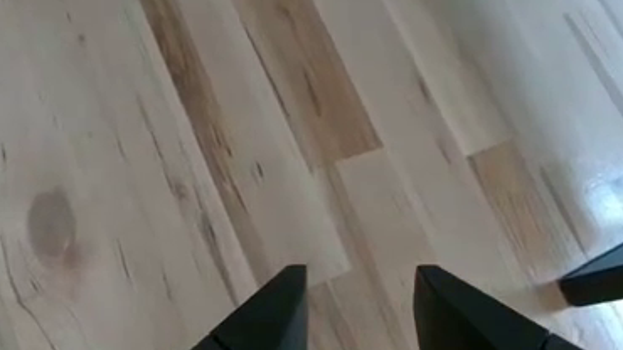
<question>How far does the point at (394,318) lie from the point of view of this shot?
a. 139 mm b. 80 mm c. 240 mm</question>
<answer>c</answer>
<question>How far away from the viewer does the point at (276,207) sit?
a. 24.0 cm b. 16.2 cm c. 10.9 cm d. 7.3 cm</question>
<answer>a</answer>
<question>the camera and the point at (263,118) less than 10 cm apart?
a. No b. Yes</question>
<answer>a</answer>
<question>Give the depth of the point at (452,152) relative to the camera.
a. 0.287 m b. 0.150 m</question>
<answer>a</answer>
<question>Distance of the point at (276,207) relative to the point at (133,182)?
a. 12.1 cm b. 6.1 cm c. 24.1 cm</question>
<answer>b</answer>
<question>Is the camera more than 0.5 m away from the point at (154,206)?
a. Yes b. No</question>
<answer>b</answer>
